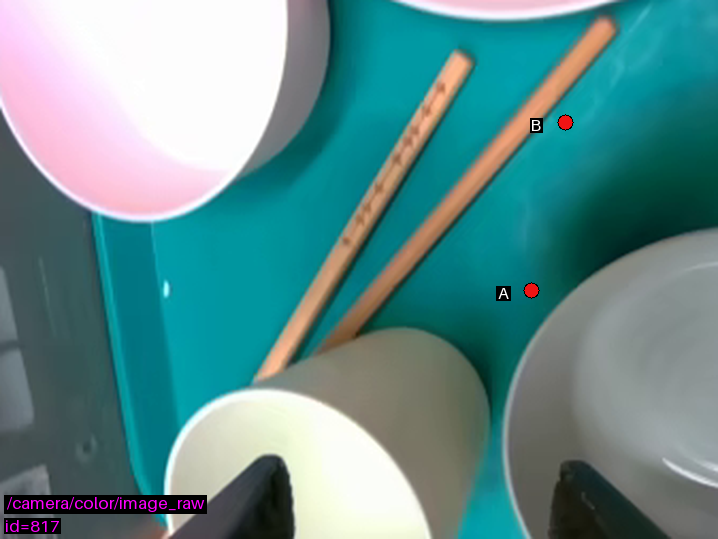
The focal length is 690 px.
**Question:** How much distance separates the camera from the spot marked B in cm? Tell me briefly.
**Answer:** 20.6 cm, roughly.

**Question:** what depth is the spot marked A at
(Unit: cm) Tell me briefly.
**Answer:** Roughly 22.2 cm from the viewpoint.

